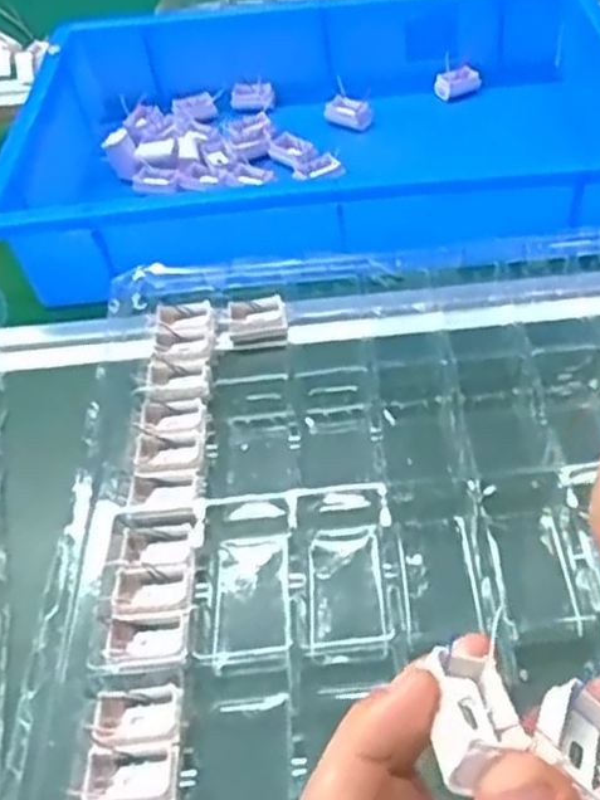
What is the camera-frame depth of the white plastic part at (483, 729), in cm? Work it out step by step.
Opposite edges: (433, 648), (489, 767)
Physical size parallel to the image plane ≈ 3.3 cm
Size in pixels = √((489 − 433)² + (767 − 648)²) = 132 px
Focal length ≈ 880 px
Depth = focal length × physical size ÷ size in pixels = 880 × 3.3 ÷ 132 = 22.0 cm
